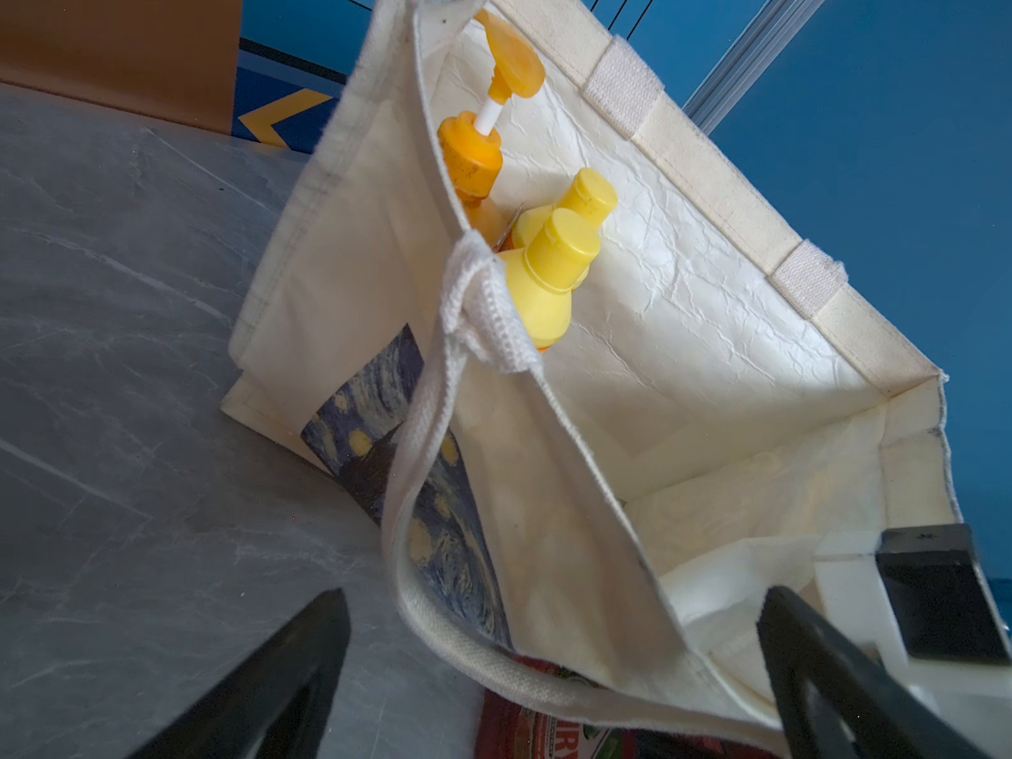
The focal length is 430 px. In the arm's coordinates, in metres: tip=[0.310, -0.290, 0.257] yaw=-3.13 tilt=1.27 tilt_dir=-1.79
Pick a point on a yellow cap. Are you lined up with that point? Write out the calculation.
Yellow cap: pixel (561, 252)
Spot straight below the gripper: (310, 713)
Offset right in the image ≈ 0.008 m
Offset up in the image ≈ 0.147 m
Image right, in the arm's axes = (cos(yaw), sin(yaw)) = (cos(-3.13), sin(-3.13)) = (-1.000, -0.012)
Image up, in the arm's axes = (-sin(yaw), cos(yaw)) = (0.012, -1.000)
Move = offset right * image right + offset up * image up = 0.008 * (-1.000, -0.012) + 0.147 * (0.012, -1.000) = (-0.006, -0.147) m
New position = tip + move = (0.310, -0.290) + (-0.006, -0.147) = (0.304, -0.437) m
Length of the move = sqrt((-0.006)^2 + (-0.147)^2) = 0.147 m
Lined up (within 0.02 m)? 0.147 >= 0.02, so no
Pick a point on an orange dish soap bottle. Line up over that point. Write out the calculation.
Orange dish soap bottle: pixel (467, 135)
Spot straight below the gripper: (310, 713)
Offset right in the image ≈ -0.047 m (as if seen from straight overhead; perspective puts the point's pixel right of the landing spot)
Offset up in the image ≈ 0.200 m
Image right, in the arm's axes = (cos(yaw), sin(yaw)) = (cos(-3.13), sin(-3.13)) = (-1.000, -0.012)
Image up, in the arm's axes = (-sin(yaw), cos(yaw)) = (0.012, -1.000)
Move = offset right * image right + offset up * image up = -0.047 * (-1.000, -0.012) + 0.200 * (0.012, -1.000) = (0.049, -0.199) m
New position = tip + move = (0.310, -0.290) + (0.049, -0.199) = (0.359, -0.489) m
Length of the move = sqrt(0.049^2 + (-0.199)^2) = 0.205 m
Lined up before moving (within 0.02 m)? 0.205 >= 0.02, so no
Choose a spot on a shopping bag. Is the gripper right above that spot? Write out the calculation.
Shopping bag: pixel (680, 377)
Spot straight below the gripper: (310, 713)
Offset right in the image ≈ 0.162 m
Offset up in the image ≈ 0.188 m
Image right, in the arm's axes = (cos(yaw), sin(yaw)) = (cos(-3.13), sin(-3.13)) = (-1.000, -0.012)
Image up, in the arm's axes = (-sin(yaw), cos(yaw)) = (0.012, -1.000)
Move = offset right * image right + offset up * image up = 0.162 * (-1.000, -0.012) + 0.188 * (0.012, -1.000) = (-0.160, -0.190) m
New position = tip + move = (0.310, -0.290) + (-0.160, -0.190) = (0.150, -0.480) m
Length of the move = sqrt((-0.160)^2 + (-0.190)^2) = 0.248 m
Lined up (within 0.02 m)? 0.248 >= 0.02, so no
